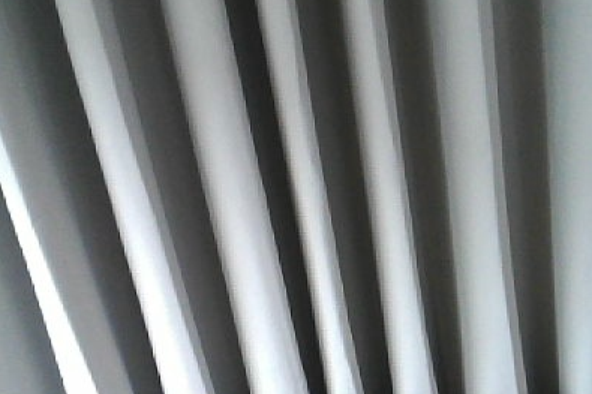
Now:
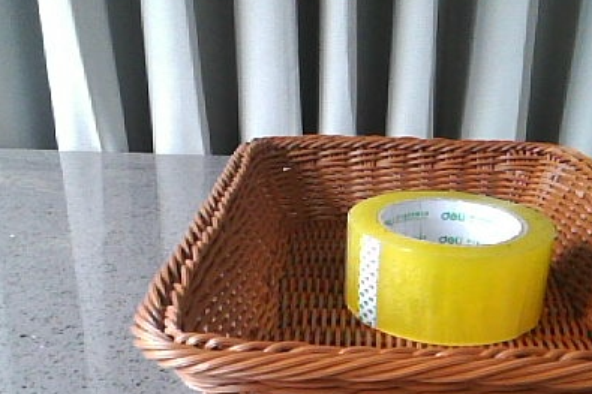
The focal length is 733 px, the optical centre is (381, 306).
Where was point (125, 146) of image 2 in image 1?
out of view
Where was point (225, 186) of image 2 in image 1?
out of view
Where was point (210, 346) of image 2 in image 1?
out of view
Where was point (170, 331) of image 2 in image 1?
out of view
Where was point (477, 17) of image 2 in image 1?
[460, 300]
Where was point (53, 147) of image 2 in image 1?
out of view
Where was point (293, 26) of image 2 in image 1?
[293, 339]
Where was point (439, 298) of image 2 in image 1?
out of view
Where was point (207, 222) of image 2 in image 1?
out of view
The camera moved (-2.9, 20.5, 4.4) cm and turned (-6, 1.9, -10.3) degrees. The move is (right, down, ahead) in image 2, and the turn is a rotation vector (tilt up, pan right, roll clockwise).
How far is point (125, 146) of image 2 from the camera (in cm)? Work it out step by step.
Match in image 1: out of view, so can't triangulate
Depth by eye ≈ 74.6 cm
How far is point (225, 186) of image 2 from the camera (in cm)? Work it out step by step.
Match in image 1: out of view, so can't triangulate
Depth by eye ≈ 41.0 cm
